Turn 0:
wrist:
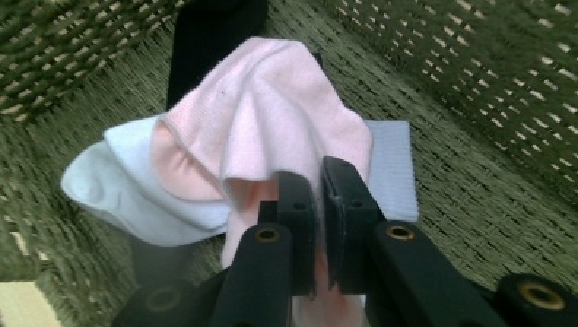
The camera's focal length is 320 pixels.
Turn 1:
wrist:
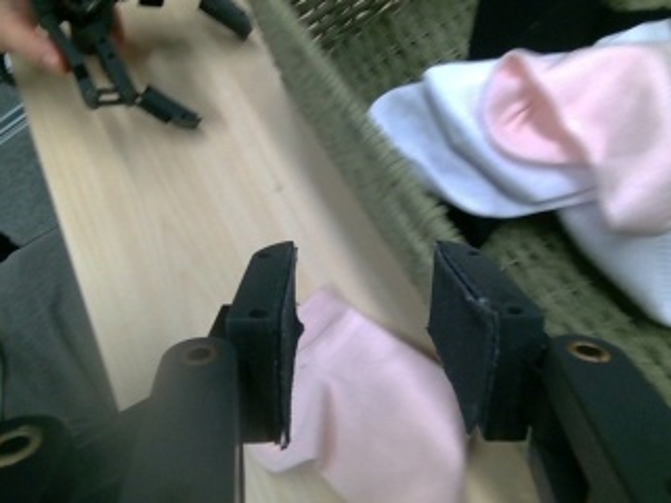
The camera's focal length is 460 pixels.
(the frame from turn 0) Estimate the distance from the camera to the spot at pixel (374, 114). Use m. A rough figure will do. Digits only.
0.23

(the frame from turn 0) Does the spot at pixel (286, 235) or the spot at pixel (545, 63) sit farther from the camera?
spot at pixel (545, 63)

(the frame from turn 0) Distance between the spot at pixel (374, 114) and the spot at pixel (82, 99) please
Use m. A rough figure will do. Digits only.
0.23

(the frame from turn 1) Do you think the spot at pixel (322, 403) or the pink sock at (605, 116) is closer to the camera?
pink sock at (605, 116)

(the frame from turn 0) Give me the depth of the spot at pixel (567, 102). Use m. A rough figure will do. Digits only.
0.17

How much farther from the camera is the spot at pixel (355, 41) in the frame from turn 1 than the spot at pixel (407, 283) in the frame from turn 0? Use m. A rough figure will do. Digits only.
0.25

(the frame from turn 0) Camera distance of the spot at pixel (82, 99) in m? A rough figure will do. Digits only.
0.25

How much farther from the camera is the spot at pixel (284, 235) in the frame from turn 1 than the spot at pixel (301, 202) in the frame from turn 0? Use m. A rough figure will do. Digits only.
0.20

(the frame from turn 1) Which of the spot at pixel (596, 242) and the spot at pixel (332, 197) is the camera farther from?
spot at pixel (332, 197)

